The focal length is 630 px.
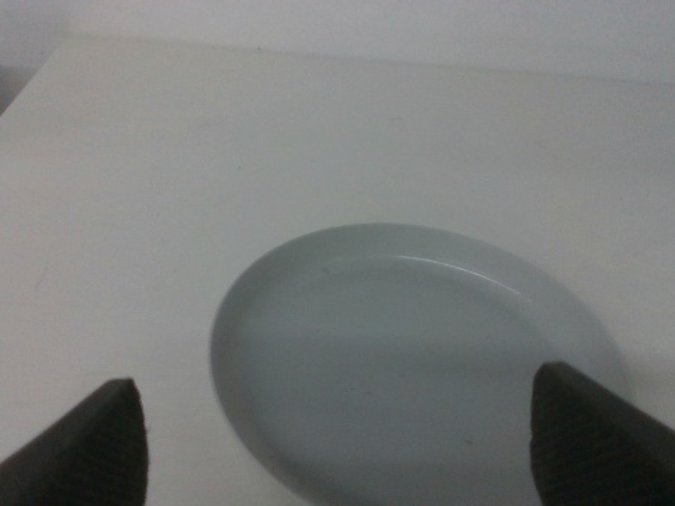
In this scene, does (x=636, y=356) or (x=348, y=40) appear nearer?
(x=636, y=356)

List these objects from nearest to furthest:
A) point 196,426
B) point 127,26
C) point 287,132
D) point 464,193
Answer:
point 196,426 < point 464,193 < point 287,132 < point 127,26

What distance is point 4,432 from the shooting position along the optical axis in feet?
0.817

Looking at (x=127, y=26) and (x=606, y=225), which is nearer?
(x=606, y=225)

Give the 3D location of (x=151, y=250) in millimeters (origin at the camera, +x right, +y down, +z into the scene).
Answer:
(-102, -1, 348)

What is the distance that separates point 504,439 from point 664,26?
478 millimetres

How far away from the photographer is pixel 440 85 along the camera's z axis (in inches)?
22.50

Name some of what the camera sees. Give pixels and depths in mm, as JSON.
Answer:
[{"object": "grey-blue bowl", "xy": [415, 350], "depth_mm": 301}]

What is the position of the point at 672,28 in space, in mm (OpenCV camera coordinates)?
(302, -202, 581)

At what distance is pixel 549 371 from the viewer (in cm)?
11.4

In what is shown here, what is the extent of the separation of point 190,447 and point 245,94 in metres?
0.340

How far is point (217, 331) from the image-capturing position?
28.8 centimetres

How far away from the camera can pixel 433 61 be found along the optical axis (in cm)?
60.1

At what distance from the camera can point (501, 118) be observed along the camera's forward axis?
0.523 m

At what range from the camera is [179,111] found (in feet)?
1.588

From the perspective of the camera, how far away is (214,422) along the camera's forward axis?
10.21 inches

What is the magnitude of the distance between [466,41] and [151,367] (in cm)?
44.2

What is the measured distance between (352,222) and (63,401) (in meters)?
0.191
